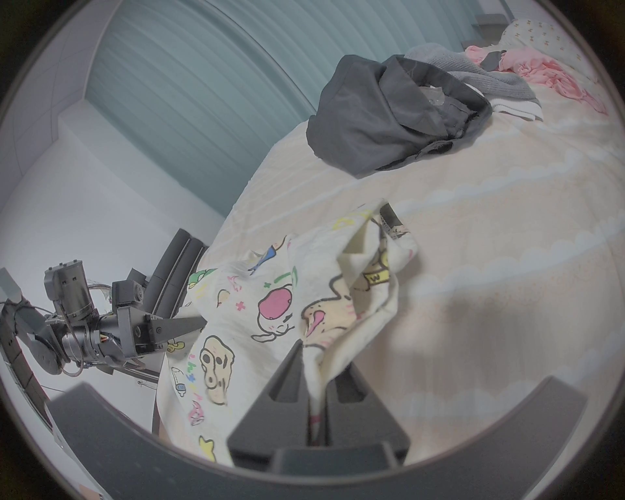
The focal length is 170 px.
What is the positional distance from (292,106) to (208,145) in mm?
885

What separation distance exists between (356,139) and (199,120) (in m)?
1.72

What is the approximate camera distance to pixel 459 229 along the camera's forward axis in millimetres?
102

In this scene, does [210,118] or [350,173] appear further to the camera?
[210,118]

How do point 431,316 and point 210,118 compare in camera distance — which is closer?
point 431,316

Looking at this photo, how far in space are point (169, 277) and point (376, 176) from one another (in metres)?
1.94

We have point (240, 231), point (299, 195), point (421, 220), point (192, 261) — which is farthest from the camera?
point (192, 261)

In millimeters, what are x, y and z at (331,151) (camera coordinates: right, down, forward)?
(31, -158, 245)

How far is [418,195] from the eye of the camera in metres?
0.14

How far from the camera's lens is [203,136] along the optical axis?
3.990ft

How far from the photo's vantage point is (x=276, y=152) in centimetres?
77.6

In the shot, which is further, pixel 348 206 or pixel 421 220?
pixel 348 206

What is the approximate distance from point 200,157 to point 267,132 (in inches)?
30.43

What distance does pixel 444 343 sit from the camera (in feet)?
0.25

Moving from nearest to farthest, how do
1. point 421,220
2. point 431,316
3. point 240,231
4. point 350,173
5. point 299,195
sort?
point 431,316 → point 421,220 → point 350,173 → point 299,195 → point 240,231

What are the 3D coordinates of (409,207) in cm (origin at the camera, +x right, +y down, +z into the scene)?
(9.1, -4.0, 14.0)

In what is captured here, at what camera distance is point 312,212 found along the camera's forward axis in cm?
23.8

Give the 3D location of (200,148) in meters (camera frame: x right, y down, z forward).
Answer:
(-1.099, -1.005, 1.308)

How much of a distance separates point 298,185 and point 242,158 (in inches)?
58.96

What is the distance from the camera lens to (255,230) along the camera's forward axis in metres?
0.34

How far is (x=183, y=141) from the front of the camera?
122.4 cm

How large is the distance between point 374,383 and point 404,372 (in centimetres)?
2.0

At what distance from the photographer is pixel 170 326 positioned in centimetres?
13.9
